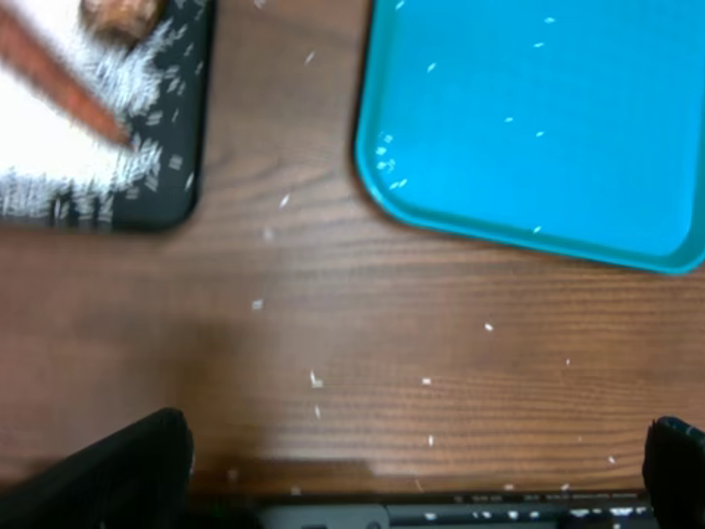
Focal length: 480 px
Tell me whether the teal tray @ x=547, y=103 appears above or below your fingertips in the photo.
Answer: The teal tray @ x=547, y=103 appears above the fingertips in the photo.
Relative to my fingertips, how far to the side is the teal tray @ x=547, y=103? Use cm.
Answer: I'd say 9.4 centimeters to the right.
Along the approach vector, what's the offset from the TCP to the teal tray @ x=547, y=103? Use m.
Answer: Still 0.299 meters.
